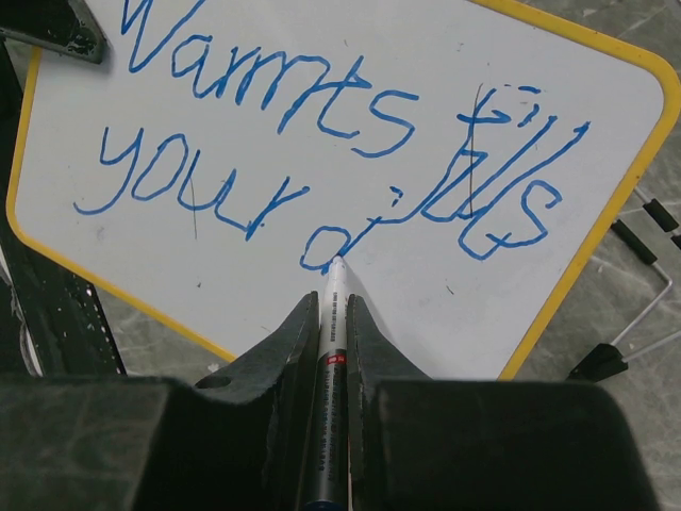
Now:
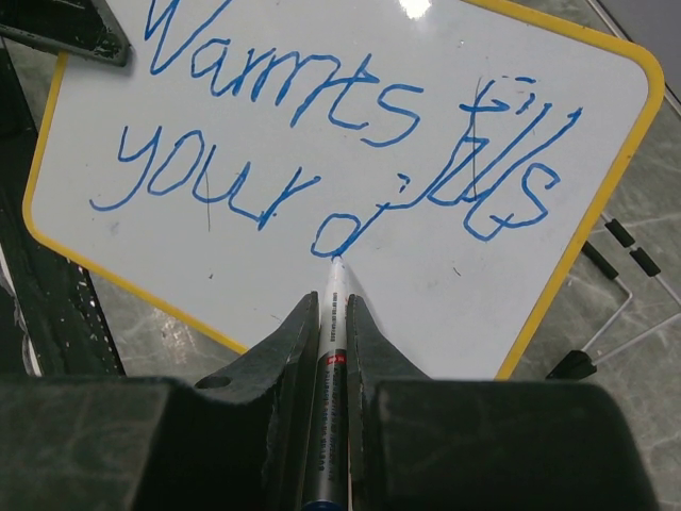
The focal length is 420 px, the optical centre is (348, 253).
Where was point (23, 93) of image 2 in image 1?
[15, 71]
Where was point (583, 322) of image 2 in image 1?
[614, 312]
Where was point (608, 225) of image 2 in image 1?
[646, 206]
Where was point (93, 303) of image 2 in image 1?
[89, 292]
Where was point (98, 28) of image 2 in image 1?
moved
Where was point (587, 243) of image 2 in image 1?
[622, 224]
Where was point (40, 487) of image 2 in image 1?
on the gripper
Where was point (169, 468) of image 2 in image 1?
on the gripper
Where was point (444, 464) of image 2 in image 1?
on the gripper
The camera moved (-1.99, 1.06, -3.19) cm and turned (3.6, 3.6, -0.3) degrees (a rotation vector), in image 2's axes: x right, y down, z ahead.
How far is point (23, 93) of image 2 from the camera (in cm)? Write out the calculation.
Same point in image 1: (15, 71)
Lens distortion: small
Corrected for the turn = (15, 71) rotated by (-3.6, -3.6, 0.3) degrees = (-20, 91)
Shift in x = -20 - 23 = -43 px
Pixels from centre = -20 - 348 = -368 px
Depth = (focal length * move right - pixels from centre * move ahead) / shift = (420 * (-1.99) - (-368) * (-3.19)) / (-43) = (-835.8 - 1173.92) / (-43) = -2009.72 / (-43) = 46.7 cm
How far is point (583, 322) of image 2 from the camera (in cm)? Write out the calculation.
Same point in image 1: (614, 312)
Lens distortion: small
Corrected for the turn = (614, 312) rotated by (-3.6, -3.6, 0.3) degrees = (581, 338)
Shift in y = 338 - 322 = 16 px
Pixels from centre = 338 - 253 = 85 px
Depth = (focal length * move down - pixels from centre * move ahead) / shift = (420 * 1.06 - 85 * (-3.19)) / 16 = (445.2 - (-271.15)) / 16 = 716.35 / 16 = 44.8 cm
